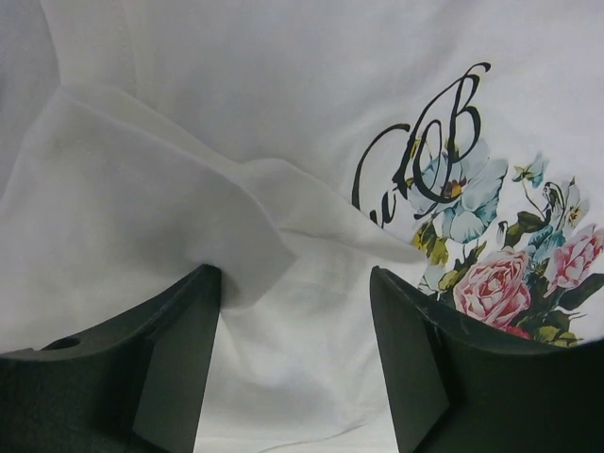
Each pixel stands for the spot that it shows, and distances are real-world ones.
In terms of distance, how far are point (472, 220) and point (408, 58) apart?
3.66 inches

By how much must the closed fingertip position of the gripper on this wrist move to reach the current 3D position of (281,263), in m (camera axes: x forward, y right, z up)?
(0.006, -0.006, 0.004)

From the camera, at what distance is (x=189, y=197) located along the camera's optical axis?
130 mm

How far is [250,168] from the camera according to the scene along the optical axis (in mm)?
139

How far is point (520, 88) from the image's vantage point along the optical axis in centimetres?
17.8

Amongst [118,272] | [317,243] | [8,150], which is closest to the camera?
[8,150]

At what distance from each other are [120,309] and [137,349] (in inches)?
2.99

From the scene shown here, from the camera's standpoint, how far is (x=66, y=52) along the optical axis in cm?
10.6

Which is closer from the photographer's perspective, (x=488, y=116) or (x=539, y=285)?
(x=488, y=116)

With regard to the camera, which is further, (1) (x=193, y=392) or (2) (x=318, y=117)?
(2) (x=318, y=117)

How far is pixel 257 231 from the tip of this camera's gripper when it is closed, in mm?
23

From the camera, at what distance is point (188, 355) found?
106 mm

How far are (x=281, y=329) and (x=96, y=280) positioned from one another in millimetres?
78

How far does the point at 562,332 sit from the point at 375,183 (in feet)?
0.735

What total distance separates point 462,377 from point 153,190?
10.7 cm

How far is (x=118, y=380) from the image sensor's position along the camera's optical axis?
0.216 feet

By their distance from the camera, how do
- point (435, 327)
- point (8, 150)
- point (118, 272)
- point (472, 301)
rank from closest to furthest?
point (435, 327) → point (8, 150) → point (118, 272) → point (472, 301)

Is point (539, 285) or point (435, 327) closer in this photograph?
point (435, 327)

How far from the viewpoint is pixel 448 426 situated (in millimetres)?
75

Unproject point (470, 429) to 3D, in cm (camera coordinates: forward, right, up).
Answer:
(6.9, 3.1, -3.8)

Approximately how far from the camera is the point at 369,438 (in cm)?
21.2

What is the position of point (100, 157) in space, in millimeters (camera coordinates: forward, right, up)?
(120, -66, 23)

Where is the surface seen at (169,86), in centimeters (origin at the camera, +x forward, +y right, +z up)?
(12.0, -4.4, 4.6)

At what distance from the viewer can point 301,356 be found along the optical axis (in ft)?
0.576

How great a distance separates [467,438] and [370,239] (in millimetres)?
107

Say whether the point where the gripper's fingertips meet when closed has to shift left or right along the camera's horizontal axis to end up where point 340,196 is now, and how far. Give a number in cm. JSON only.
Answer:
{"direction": "right", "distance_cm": 1.9}

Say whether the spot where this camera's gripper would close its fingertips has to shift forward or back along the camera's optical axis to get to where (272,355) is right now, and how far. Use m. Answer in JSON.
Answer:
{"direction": "forward", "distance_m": 0.020}
